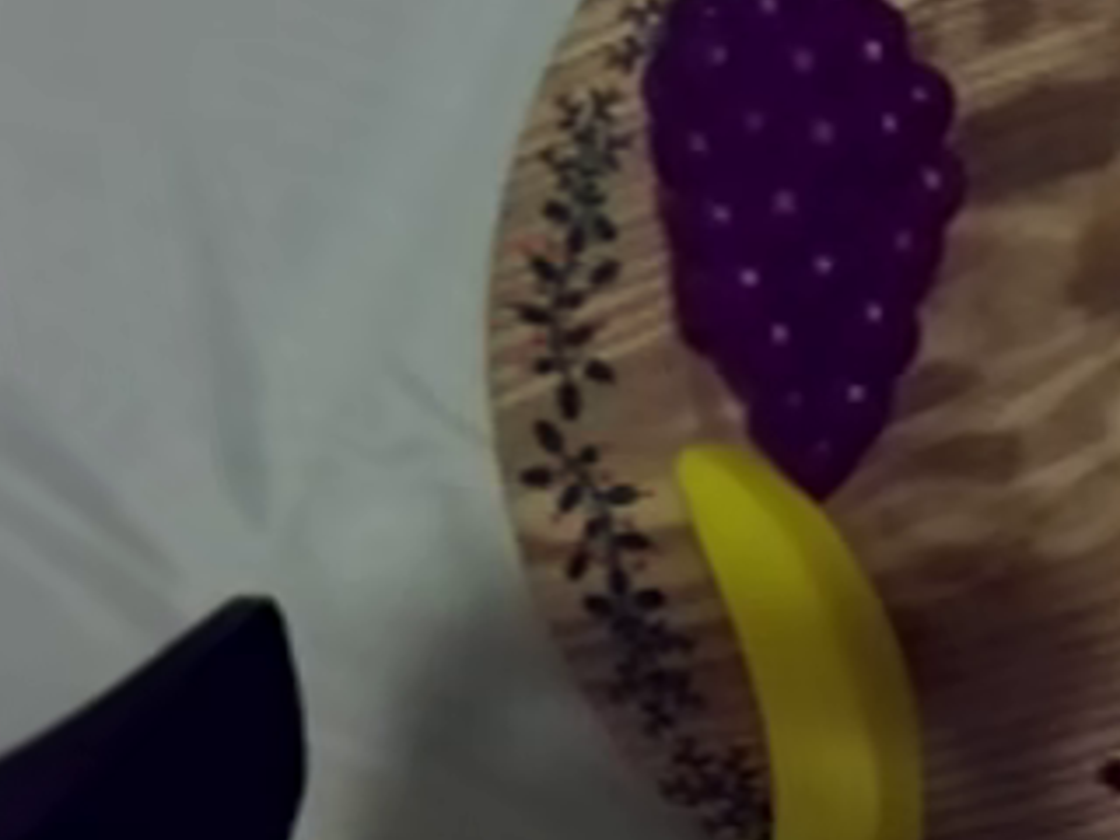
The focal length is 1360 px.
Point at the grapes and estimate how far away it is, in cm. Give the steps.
Position in the image: (806, 176)
Opposite edges: (660, 198), (958, 155)
Size in pixels = √((958 - 660)² + (198 - 155)²) = 301 px
Real size ≈ 6.6 cm
Depth = focal length × real size / size in pixels = 1360 × 6.6 / 301 = 29.8 cm
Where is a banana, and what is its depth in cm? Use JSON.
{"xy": [806, 705], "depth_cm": 28.4}
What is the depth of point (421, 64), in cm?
36.0
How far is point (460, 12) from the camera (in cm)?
35.8
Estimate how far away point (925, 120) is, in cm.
29.0
